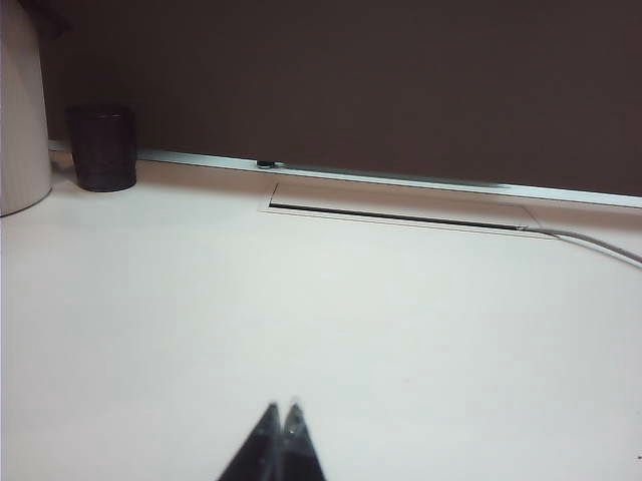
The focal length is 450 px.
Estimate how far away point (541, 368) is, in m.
0.370
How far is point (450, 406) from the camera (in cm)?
32.4
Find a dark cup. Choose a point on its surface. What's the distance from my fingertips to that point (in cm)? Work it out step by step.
Where the fingertips would meet: pixel (284, 424), depth ≈ 9.5 cm
Dark cup: pixel (101, 129), depth ≈ 56.8 cm
Ahead = object depth − fingertip depth = 56.8 − 9.5 = 47.3 cm
Right of the fingertips ≈ -27.3 cm
Down from the fingertips ≈ -17.7 cm
Total distance = √(ahead² + right² + down²) = √(47.3² + (-27.3)² + (-17.7)²) = 57.4 cm
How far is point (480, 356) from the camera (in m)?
0.376
